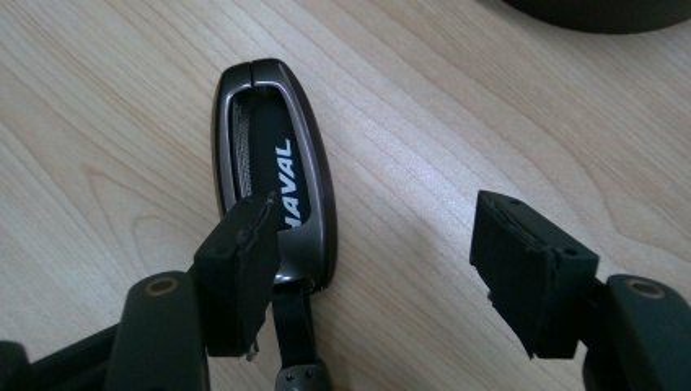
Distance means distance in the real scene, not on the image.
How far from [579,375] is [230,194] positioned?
5.68 inches

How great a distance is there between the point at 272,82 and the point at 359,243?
69mm

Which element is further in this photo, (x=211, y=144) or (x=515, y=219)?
(x=211, y=144)

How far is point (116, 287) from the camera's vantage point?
0.138m

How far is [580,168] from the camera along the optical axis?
13.9cm

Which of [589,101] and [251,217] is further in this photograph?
[589,101]

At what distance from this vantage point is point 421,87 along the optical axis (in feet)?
0.473

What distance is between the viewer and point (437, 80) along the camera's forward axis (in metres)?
0.144

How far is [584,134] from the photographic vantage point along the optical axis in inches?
5.52

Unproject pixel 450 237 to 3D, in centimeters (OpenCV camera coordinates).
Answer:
(4.1, 1.6, 13.7)

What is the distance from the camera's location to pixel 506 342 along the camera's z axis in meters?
0.132

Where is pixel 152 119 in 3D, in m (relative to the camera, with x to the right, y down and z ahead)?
(-0.080, -0.031, 0.146)

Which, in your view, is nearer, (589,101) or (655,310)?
(655,310)

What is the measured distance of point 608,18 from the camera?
0.135m

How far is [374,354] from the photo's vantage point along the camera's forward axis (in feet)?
0.436

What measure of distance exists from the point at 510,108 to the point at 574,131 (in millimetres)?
27

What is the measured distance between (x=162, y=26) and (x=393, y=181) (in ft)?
0.388
